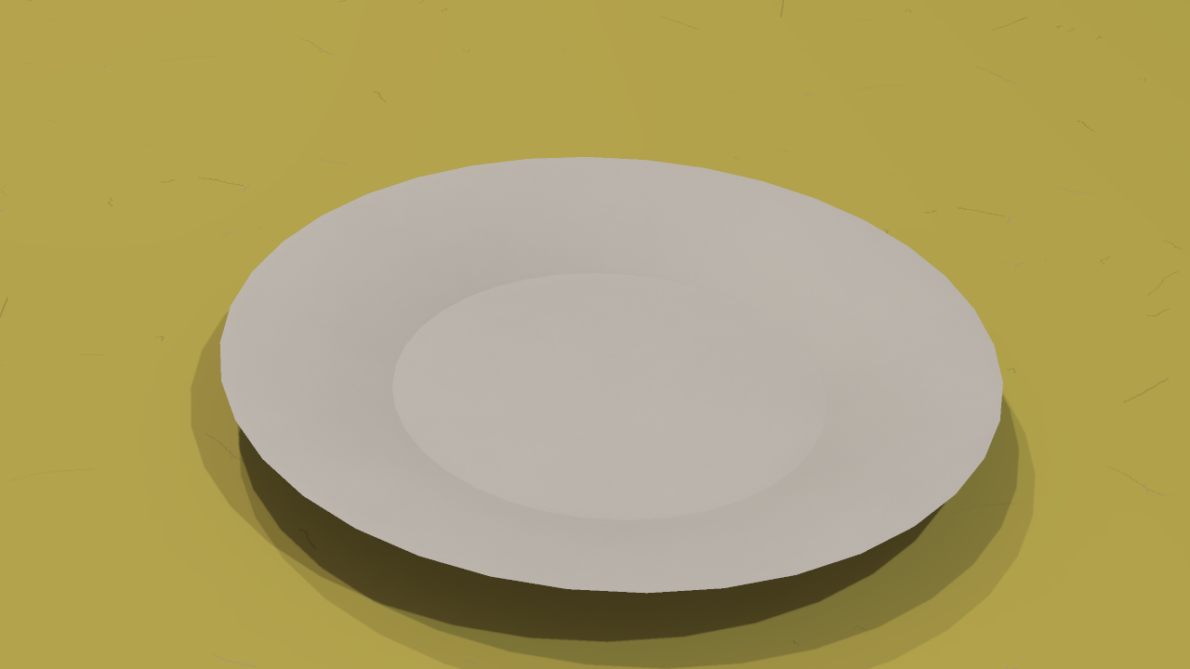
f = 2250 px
measured distance the surface at 539,241 to the plate near 611,374 (millimetres): 54
measured distance the surface at 484,570 to the surface at 76,645 (millimetres): 80
measured distance the surface at 909,357 to the surface at 320,399 (millimetres): 133
measured distance the surface at 715,384 to the surface at 439,246 (millimetres): 79
depth at the surface at 909,357 (millimetres): 509
the surface at 76,645 distance from viewpoint (millimetres): 432
the surface at 539,241 depth estimate (millimetres): 551
distance from camera to the plate near 611,374 (millimetres): 511
